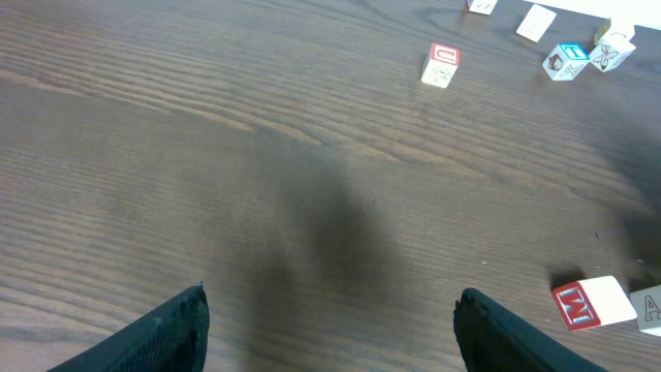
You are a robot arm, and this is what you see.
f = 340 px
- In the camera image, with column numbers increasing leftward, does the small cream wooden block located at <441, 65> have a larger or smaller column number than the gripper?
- smaller
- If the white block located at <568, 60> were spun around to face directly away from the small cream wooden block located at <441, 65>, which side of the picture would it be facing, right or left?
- right
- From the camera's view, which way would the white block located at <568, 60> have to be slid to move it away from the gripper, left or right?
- right
